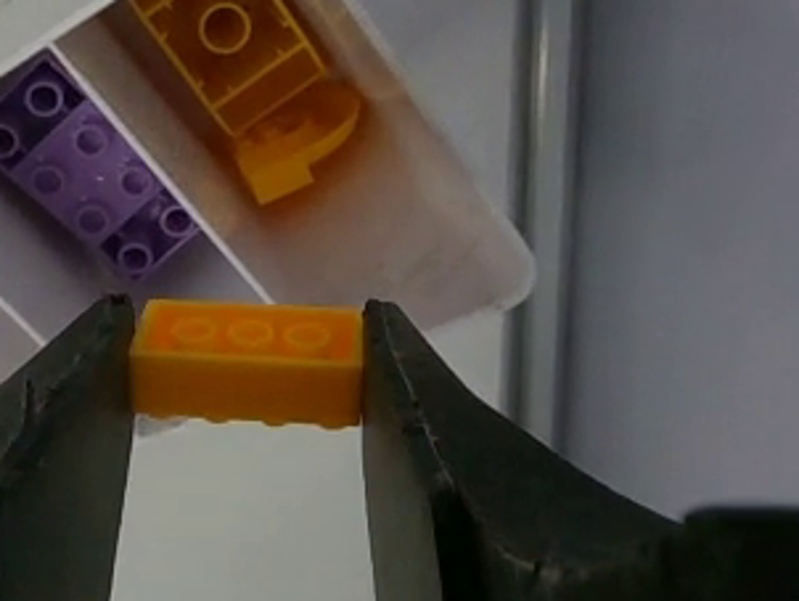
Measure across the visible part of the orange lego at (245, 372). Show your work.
True size ≈ 1.6 cm
Opposite edges: (243, 420), (249, 307)
Apparent size = √((249 - 243)² + (420 - 307)²) = 113 px
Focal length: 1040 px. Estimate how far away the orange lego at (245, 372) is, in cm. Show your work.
Distance = focal length · true size / apparent size = 1040 · 1.6 / 113 = 14.7 cm
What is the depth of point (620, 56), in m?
0.341
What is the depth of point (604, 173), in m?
0.364
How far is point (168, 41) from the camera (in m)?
0.266
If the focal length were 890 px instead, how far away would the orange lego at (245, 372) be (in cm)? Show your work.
Distance = focal length · true size / apparent size = 890 · 1.6 / 113 = 12.6 cm
